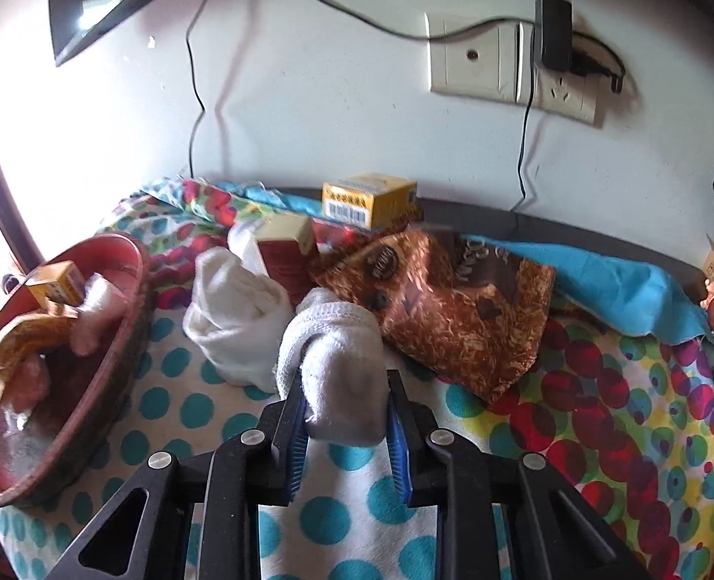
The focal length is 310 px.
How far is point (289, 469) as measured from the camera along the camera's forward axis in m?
0.067

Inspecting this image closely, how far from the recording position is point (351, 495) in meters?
0.122

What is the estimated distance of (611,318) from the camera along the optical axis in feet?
0.554

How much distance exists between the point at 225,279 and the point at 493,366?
0.129 m

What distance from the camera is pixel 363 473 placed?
130 mm

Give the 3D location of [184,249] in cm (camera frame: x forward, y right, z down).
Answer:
(28.4, -17.8, -4.4)

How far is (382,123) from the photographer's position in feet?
0.953

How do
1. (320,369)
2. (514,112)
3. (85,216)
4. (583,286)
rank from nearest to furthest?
(320,369) → (583,286) → (514,112) → (85,216)

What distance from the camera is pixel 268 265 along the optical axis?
7.23 inches

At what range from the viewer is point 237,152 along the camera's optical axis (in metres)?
0.364

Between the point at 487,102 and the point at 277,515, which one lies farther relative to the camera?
the point at 487,102

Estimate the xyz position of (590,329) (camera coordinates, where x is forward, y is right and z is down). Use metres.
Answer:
(0.178, 0.170, 0.027)

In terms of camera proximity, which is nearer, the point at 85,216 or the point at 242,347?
the point at 242,347

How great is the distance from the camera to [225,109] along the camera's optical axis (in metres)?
0.322

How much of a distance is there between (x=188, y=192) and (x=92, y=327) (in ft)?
0.673

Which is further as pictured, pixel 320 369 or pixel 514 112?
pixel 514 112

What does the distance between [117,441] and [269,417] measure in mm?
149

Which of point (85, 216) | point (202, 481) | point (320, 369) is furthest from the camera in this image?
point (85, 216)

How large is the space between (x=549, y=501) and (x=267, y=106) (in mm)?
398

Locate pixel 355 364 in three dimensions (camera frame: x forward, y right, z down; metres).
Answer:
(0.093, 0.000, 0.023)

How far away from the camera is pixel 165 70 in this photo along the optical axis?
29.2cm

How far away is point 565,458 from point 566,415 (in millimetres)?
26
